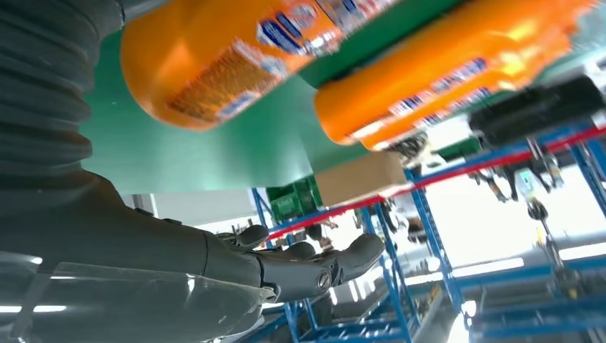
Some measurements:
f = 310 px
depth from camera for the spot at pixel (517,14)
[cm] Around 27.4 cm
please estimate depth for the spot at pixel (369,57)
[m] Around 0.364 m
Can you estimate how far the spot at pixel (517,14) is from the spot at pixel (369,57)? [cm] Around 14.5 cm
